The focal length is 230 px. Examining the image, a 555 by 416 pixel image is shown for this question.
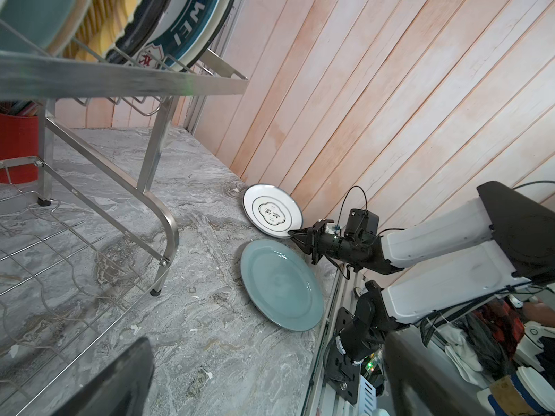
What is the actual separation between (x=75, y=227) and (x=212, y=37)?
37.6cm

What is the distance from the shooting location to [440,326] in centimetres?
72.7

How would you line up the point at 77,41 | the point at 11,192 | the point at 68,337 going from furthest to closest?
the point at 11,192
the point at 68,337
the point at 77,41

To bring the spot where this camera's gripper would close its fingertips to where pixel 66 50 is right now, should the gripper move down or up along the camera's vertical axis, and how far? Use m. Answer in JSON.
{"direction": "up", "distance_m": 0.121}

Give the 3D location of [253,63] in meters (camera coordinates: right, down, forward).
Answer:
(-0.079, -0.427, 0.748)

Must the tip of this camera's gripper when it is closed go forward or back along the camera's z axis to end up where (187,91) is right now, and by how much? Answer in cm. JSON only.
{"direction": "forward", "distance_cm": 4.0}

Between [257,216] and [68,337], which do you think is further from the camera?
[257,216]

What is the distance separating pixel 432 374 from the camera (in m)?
0.070

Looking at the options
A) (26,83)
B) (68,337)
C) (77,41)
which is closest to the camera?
(26,83)

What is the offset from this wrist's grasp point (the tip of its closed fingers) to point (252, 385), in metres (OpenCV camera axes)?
(-0.035, 0.205, 0.262)

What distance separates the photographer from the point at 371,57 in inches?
25.18

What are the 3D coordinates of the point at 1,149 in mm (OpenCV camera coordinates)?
(-406, -81, 325)

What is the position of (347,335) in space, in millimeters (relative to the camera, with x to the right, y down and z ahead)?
(143, 248, 485)

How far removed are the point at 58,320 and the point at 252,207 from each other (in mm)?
461

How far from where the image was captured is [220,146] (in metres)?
0.872

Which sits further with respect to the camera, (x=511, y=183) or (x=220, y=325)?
(x=511, y=183)

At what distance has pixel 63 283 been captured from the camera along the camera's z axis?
30.7 cm

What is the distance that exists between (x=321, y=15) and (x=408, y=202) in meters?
0.544

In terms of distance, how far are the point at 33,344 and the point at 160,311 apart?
0.141 metres

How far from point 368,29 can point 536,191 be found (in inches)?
21.74

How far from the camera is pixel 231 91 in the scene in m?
0.184

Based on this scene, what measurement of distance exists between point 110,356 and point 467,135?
2.746 feet

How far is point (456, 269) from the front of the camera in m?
0.361

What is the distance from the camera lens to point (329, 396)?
41.6cm

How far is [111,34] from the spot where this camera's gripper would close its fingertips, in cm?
16.2

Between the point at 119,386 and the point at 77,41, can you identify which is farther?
the point at 77,41

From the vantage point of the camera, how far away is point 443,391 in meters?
0.065
